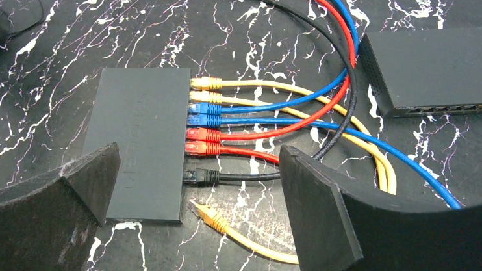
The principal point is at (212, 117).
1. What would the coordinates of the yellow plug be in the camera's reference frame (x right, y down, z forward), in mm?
(-7, 82, 252)
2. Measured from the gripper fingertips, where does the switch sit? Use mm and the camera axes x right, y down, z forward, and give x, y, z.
(-65, -1, 126)
